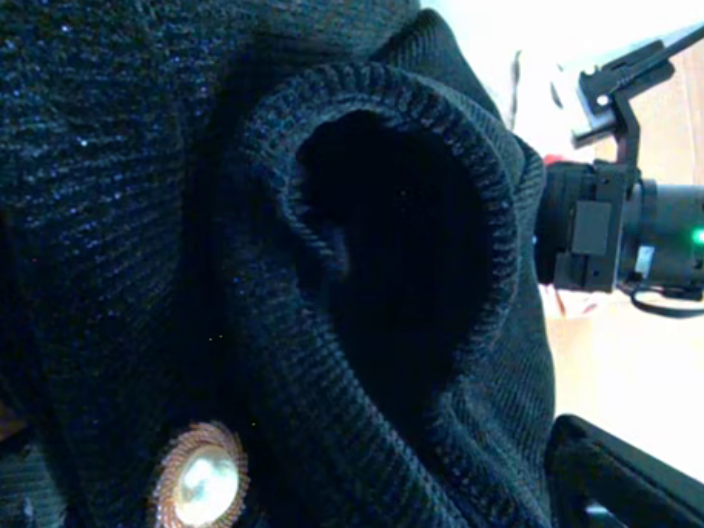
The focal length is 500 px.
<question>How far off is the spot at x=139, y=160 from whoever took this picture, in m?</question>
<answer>0.079</answer>
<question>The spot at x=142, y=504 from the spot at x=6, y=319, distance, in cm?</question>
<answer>3.9</answer>
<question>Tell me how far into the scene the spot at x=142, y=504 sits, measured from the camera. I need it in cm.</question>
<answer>8.2</answer>
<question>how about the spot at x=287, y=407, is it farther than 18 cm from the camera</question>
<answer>No</answer>
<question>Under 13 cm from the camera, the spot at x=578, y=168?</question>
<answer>No</answer>
